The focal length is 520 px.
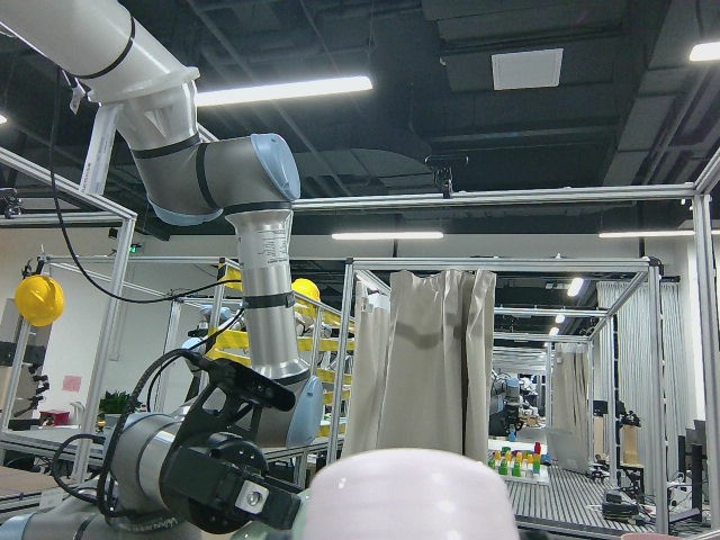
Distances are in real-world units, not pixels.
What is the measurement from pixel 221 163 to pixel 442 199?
2.665ft

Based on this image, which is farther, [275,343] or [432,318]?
[432,318]

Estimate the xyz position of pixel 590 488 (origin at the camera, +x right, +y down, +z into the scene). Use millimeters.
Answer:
(1119, 1080, 2542)

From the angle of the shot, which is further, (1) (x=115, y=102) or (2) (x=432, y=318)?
(2) (x=432, y=318)

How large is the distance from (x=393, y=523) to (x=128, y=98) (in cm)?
79.5

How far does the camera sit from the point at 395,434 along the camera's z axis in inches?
79.75

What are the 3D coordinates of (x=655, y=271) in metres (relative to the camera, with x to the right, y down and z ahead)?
(1.044, 0.012, 1.846)

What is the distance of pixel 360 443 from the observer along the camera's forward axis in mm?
2310

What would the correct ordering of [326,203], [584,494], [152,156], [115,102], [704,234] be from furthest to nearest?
[584,494]
[326,203]
[704,234]
[152,156]
[115,102]

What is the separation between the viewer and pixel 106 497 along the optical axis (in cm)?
51.7

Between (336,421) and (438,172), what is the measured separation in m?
1.106

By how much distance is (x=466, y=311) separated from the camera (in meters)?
2.017

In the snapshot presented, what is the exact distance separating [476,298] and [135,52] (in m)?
1.519

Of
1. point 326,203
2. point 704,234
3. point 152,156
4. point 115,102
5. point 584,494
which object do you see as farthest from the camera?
point 584,494

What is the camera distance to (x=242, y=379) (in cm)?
46.2

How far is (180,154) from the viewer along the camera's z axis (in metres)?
0.841

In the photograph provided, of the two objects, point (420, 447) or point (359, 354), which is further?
point (359, 354)

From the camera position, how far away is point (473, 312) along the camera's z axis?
6.489 ft

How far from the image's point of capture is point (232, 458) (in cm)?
40.5

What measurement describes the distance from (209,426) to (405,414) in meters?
1.670

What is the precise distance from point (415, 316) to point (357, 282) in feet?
1.422

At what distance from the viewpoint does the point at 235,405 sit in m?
0.464

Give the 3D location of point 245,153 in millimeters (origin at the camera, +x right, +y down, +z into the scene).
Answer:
(-187, -186, 844)
